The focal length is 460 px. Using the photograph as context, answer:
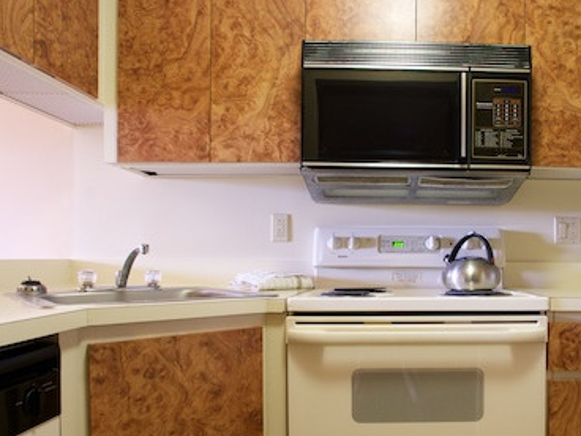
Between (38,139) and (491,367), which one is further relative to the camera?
(38,139)

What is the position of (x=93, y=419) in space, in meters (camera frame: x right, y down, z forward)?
(-0.43, 0.47, 1.13)

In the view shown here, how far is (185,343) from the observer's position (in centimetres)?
124

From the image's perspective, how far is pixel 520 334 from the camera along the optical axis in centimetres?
116

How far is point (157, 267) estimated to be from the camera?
77.4 inches

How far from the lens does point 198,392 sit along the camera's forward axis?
1.24 metres

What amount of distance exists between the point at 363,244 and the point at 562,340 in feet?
2.68

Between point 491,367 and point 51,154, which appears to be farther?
point 51,154

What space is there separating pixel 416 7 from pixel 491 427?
1.37m

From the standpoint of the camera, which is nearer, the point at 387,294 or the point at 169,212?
the point at 387,294

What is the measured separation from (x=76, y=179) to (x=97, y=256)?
0.31m

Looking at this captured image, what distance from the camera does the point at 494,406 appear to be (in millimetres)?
1180

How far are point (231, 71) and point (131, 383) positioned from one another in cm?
103

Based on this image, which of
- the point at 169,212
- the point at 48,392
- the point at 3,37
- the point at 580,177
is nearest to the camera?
the point at 48,392

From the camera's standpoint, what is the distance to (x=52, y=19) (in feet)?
5.12

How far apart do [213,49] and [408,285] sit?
1.06 m

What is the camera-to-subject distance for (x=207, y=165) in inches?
68.2

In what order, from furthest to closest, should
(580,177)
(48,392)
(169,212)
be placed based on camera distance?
(169,212)
(580,177)
(48,392)

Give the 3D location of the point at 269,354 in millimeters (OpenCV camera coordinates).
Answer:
(-49, 412, 1371)

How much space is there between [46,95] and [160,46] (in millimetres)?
387

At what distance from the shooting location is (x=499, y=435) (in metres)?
1.17

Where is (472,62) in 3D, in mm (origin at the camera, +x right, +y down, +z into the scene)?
(606, -502, 1472)

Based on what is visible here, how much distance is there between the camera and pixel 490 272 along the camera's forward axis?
1428mm
